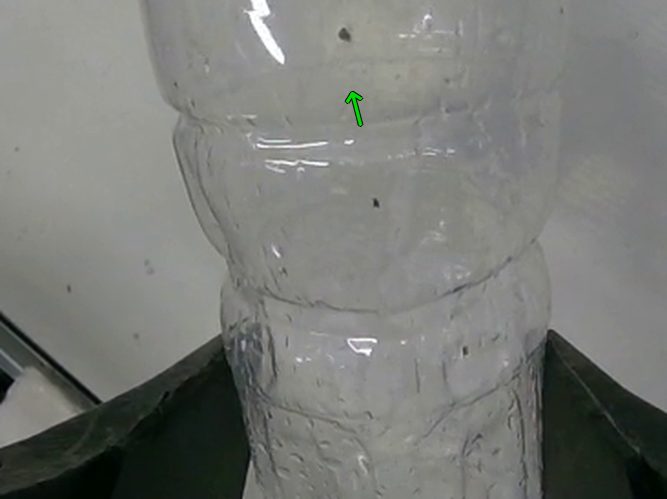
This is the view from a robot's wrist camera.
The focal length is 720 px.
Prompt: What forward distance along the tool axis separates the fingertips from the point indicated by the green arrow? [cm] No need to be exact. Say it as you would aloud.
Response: one centimetre

